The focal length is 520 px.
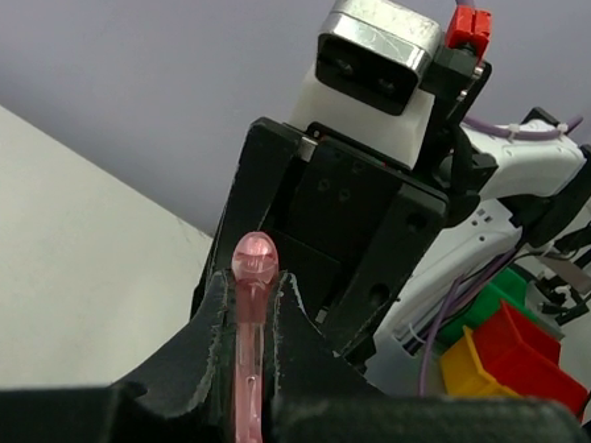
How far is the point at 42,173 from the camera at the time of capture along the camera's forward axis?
0.646 metres

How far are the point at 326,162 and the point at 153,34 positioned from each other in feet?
1.901

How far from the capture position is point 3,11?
693 mm

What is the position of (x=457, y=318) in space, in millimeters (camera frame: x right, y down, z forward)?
(268, 160, 862)

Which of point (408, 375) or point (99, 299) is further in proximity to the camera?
point (408, 375)

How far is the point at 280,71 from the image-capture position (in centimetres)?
72.1

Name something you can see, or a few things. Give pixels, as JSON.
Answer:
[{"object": "long clear pink pen cap", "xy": [249, 335]}]

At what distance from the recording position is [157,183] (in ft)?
2.633

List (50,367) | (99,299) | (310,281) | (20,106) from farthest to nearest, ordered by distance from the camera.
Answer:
(20,106)
(99,299)
(50,367)
(310,281)

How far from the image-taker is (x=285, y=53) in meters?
0.709

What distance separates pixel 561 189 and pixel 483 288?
361mm

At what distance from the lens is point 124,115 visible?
0.755m

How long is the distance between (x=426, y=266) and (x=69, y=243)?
1.296 feet

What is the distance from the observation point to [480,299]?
906 millimetres

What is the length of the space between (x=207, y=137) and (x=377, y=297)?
59.9 centimetres

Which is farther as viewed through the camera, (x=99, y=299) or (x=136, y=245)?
(x=136, y=245)

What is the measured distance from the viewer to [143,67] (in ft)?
2.373

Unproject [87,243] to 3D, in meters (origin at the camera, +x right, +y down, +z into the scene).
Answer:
(-0.243, 0.025, 0.602)
